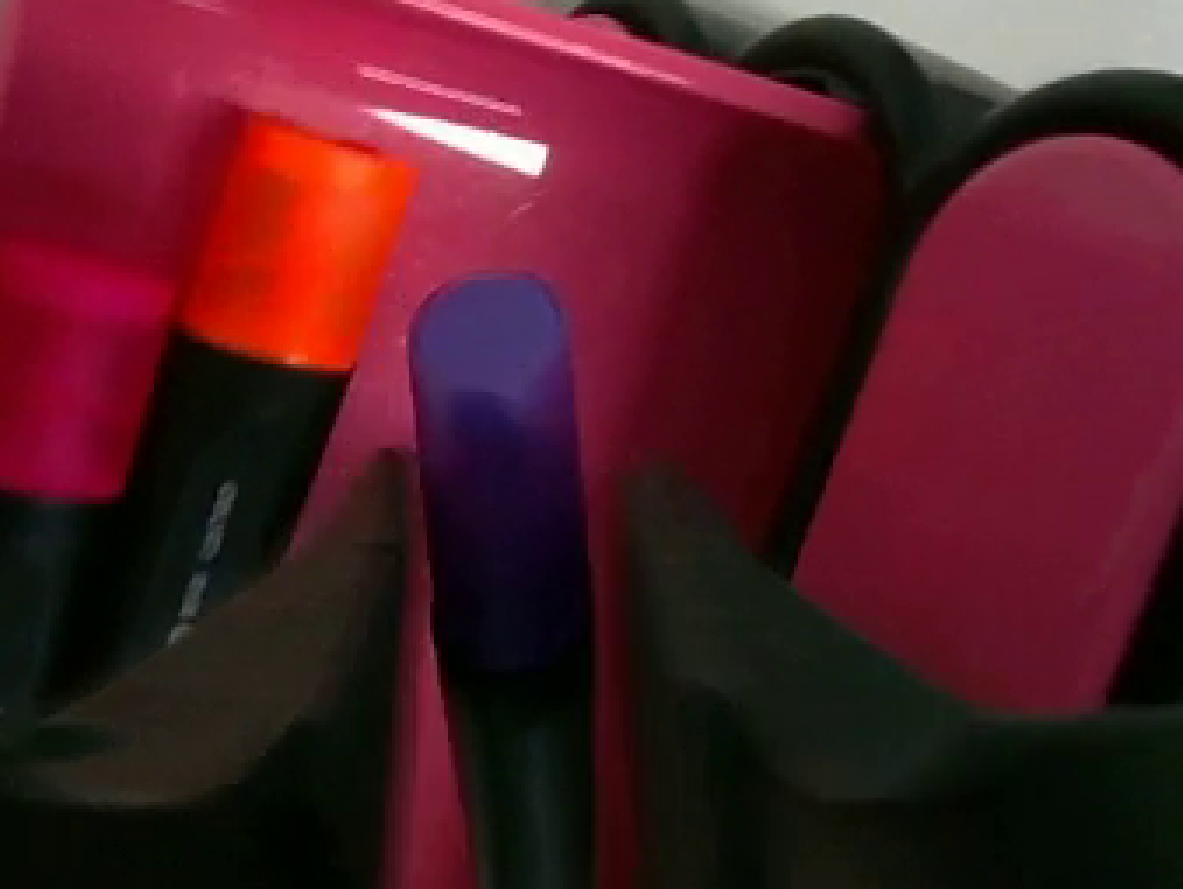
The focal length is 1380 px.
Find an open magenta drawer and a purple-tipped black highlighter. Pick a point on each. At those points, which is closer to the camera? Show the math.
Open magenta drawer: at (694, 201), depth ≈ 22.4 cm
Purple-tipped black highlighter: at (509, 428), depth ≈ 12.3 cm
Compare the depths: 12.3 < 22.4
Closer: purple-tipped black highlighter
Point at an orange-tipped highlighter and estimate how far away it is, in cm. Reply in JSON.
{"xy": [292, 257], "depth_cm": 19.6}
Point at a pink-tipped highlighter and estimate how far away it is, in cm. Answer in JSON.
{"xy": [36, 397], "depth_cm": 19.0}
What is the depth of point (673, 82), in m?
0.198
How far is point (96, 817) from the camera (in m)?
0.043
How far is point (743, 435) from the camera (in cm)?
22.3
